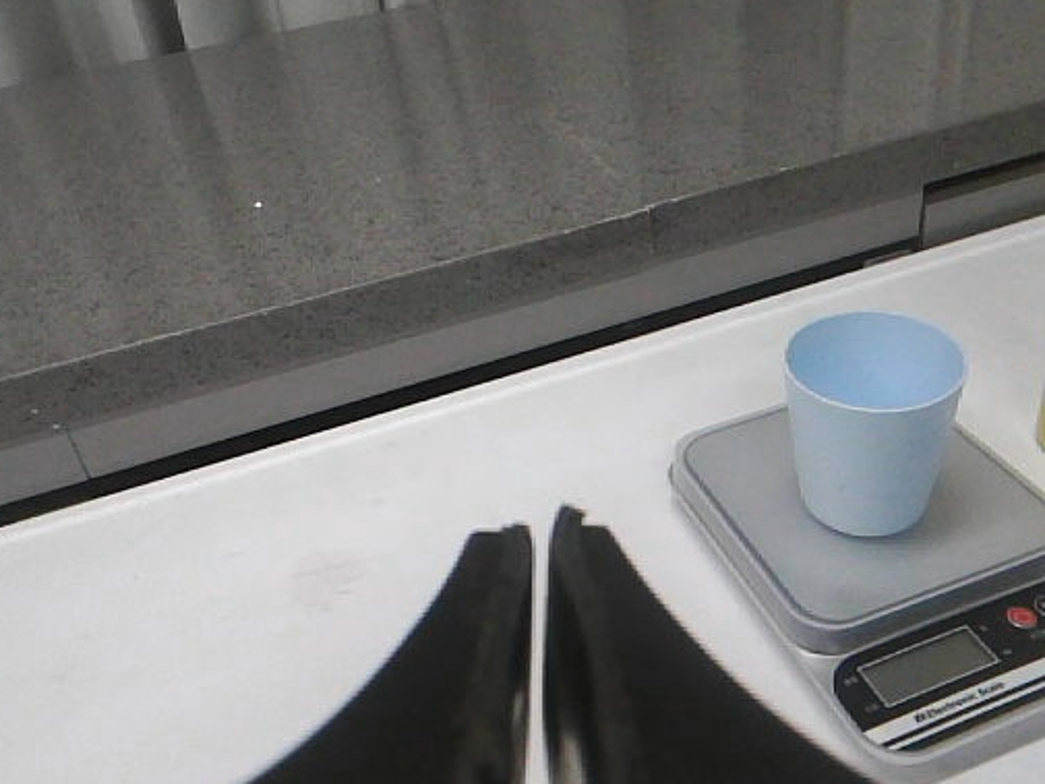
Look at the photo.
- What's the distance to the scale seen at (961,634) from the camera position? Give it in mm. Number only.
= 436
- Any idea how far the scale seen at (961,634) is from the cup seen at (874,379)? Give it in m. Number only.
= 0.117
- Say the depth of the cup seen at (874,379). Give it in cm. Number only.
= 47.5
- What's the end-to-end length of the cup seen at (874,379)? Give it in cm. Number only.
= 10.0
